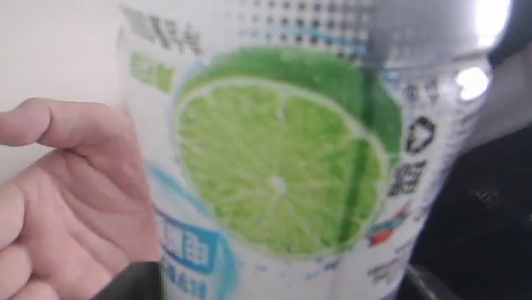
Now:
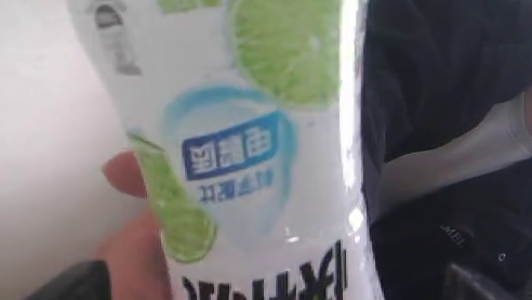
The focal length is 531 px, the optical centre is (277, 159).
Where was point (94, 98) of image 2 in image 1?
[45, 86]
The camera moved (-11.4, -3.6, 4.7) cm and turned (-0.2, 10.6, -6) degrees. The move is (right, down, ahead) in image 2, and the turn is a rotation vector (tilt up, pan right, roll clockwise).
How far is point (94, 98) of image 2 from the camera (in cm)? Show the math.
In image 1: (45, 86)
Lens distortion: small
Without the rotation = (45, 86) rotated by (0.2, -10.6, 6) degrees = (-73, 44)
Disparity in x = -73 - 94 = -167 px
Pixels from centre = -73 - 277 = -350 px
Depth = (focal length * move right - pixels from centre * move ahead) / disparity = (531 * (-11.4) - (-350) * 4.7) / (-167) = (-6053.4 - (-1645)) / (-167) = -4408.4 / (-167) = 26.4 cm
